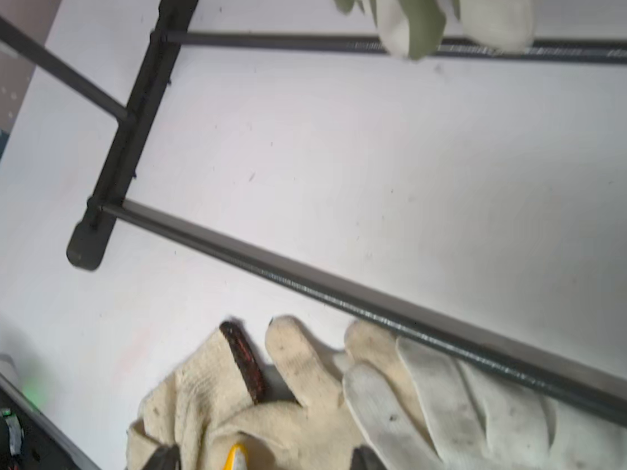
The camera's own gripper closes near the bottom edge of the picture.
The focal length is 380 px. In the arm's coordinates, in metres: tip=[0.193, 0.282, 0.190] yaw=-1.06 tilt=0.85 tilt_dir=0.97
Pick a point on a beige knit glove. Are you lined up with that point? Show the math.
Beige knit glove: pixel (203, 394)
Where the gripper would land if lowered straight down: (376, 404)
Gap right in the picture ≈ -0.133 m
Gap up in the picture ≈ -0.001 m
Picture right, in the arm's axes = (cos(yaw), sin(yaw)) = (cos(-1.06), sin(-1.06)) = (0.489, -0.872)
Picture up, in the arm's axes = (-sin(yaw), cos(yaw)) = (0.872, 0.489)
Move = gap right · picture right + gap up · picture up = -0.133 · (0.489, -0.872) + (-0.001) · (0.872, 0.489) = (-0.066, 0.115) m
New position = tip + move = (0.193, 0.282) + (-0.066, 0.115) = (0.127, 0.397) m
Length of the move = √((-0.066)² + 0.115²) = 0.133 m
Lined up (within 0.02 m)? 0.133 ≥ 0.02, so no
